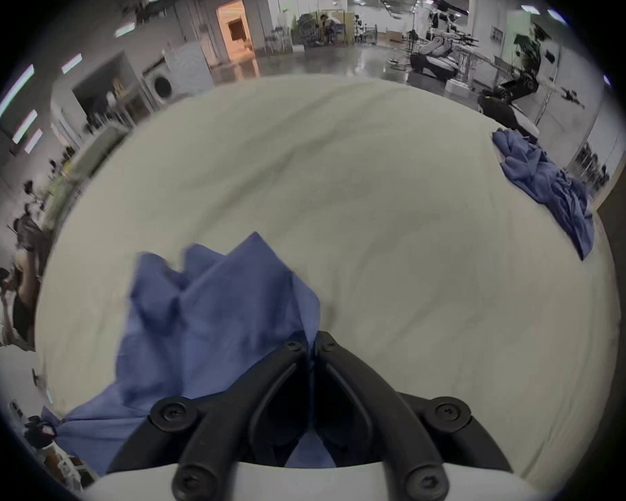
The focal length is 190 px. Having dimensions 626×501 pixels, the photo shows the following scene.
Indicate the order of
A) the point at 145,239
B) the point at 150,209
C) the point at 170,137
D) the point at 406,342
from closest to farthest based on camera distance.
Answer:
the point at 406,342
the point at 145,239
the point at 150,209
the point at 170,137

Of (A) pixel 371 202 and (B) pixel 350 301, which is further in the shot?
(A) pixel 371 202

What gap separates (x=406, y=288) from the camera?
12.5 cm

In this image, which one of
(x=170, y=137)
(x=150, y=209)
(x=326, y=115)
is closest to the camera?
(x=150, y=209)

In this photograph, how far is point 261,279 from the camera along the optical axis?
0.12 m

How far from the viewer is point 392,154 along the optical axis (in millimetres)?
192

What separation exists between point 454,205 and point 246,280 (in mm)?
196

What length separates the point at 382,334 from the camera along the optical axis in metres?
0.11

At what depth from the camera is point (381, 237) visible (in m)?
0.14

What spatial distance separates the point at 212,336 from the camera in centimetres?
10.8

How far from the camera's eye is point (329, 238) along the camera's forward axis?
0.481 ft

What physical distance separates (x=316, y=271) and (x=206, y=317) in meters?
0.08

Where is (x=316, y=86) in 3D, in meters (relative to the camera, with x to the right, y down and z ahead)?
(0.008, -0.355, 0.322)

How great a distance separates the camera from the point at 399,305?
0.12 meters

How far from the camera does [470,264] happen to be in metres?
0.13

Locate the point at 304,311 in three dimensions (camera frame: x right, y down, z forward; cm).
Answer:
(-0.5, 3.8, 11.5)

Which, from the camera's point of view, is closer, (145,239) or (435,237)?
(435,237)

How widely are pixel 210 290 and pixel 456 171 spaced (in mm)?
277

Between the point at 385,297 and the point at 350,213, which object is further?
the point at 350,213

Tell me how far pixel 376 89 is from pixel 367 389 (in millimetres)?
488

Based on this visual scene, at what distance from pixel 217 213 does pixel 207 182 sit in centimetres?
5.6

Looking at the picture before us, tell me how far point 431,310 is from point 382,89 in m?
0.45

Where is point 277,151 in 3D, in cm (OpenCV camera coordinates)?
(-4.1, -11.5, 20.3)
